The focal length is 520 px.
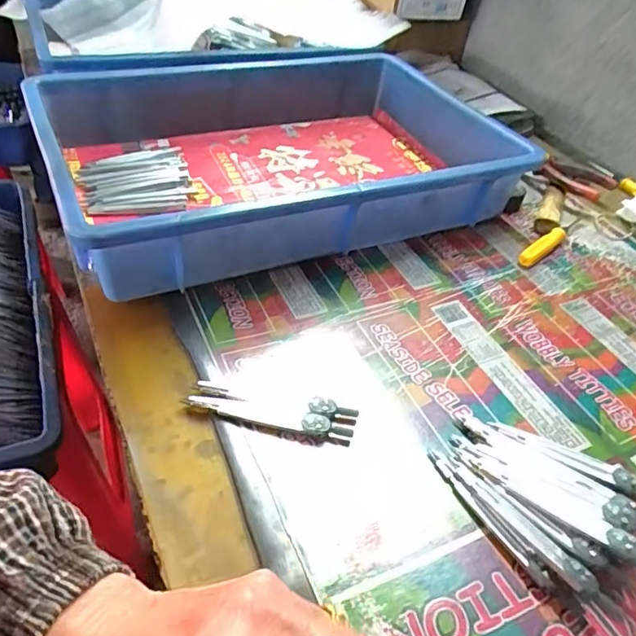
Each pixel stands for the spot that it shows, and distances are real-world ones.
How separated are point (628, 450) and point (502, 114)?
19.99 inches

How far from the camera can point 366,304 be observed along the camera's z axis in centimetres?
43.8

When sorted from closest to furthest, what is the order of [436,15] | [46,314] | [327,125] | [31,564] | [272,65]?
[31,564] → [46,314] → [272,65] → [327,125] → [436,15]

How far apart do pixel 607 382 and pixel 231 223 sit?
1.018 ft

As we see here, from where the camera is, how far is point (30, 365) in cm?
51.3

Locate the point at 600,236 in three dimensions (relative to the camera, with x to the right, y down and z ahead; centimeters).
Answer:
(29.6, -8.5, 55.2)

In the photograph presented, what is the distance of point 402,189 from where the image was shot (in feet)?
1.411

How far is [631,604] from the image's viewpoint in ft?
0.928

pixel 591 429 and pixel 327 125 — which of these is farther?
pixel 327 125

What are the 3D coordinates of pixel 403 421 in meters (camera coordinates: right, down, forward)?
(0.058, 0.071, 0.355)

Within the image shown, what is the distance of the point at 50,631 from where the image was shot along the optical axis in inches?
7.83

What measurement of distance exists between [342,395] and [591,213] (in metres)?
0.399

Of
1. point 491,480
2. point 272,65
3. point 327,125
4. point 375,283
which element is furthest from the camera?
point 327,125

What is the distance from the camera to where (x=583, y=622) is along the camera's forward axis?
275 mm

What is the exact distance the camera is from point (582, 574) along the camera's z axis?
275 mm

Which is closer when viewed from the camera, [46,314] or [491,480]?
[491,480]

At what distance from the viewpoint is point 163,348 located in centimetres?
37.0

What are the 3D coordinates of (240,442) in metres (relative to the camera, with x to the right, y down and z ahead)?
(-0.049, 0.079, 0.329)

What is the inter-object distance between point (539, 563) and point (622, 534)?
47 mm

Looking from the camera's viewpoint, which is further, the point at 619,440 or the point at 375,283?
the point at 375,283

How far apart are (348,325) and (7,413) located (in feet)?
1.028

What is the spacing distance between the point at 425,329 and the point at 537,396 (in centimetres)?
9.7

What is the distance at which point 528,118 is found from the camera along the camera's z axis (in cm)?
71.1
